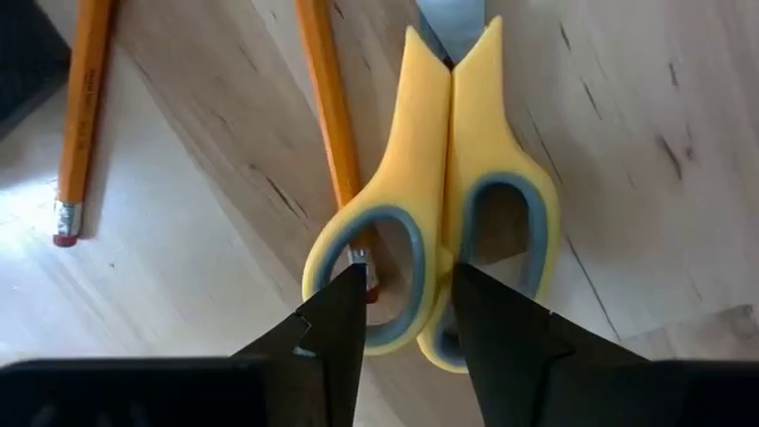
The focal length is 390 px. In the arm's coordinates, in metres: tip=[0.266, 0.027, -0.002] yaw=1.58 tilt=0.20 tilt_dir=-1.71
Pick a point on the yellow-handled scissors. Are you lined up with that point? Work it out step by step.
Yellow-handled scissors: pixel (441, 225)
Where the gripper would land: (417, 284)
Error right in the picture ~ 0.006 m
Error up in the picture ~ 0.017 m
Picture right, in the arm's axes = (cos(yaw), sin(yaw)) = (cos(1.58), sin(1.58)) = (-0.009, 1.000)
Picture up, in the arm's axes = (-sin(yaw), cos(yaw)) = (-1.000, -0.009)
Move = error right * picture right + error up * picture up = 0.006 * (-0.009, 1.000) + 0.017 * (-1.000, -0.009) = (-0.017, 0.006) m
New position = tip + move = (0.266, 0.027) + (-0.017, 0.006) = (0.249, 0.033) m
Length of the move = sqrt((-0.017)**2 + 0.006**2) = 0.018 m
Lined up (within 0.02 m)? 0.018 < 0.02, so yes
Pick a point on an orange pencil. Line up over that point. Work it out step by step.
Orange pencil: pixel (335, 125)
Where the gripper would land: (417, 284)
Error right in the picture ~ -0.026 m
Error up in the picture ~ 0.043 m
Picture right, in the arm's axes = (cos(yaw), sin(yaw)) = (cos(1.58), sin(1.58)) = (-0.009, 1.000)
Picture up, in the arm's axes = (-sin(yaw), cos(yaw)) = (-1.000, -0.009)
Move = error right * picture right + error up * picture up = -0.026 * (-0.009, 1.000) + 0.043 * (-1.000, -0.009) = (-0.043, -0.026) m
New position = tip + move = (0.266, 0.027) + (-0.043, -0.026) = (0.223, 0.001) m
Length of the move = sqrt((-0.043)**2 + (-0.026)**2) = 0.050 m
Lined up to begin with (within 0.02 m)? 0.050 >= 0.02, so no
